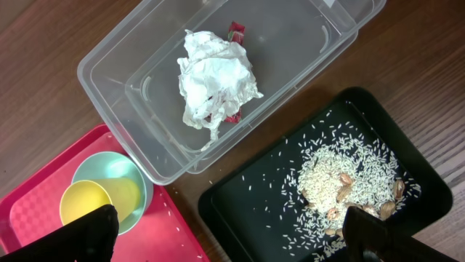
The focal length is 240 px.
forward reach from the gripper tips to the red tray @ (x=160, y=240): 0.188 metres.
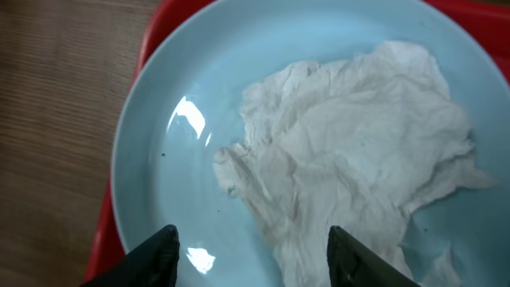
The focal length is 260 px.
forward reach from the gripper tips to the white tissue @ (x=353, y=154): 0.038 metres.
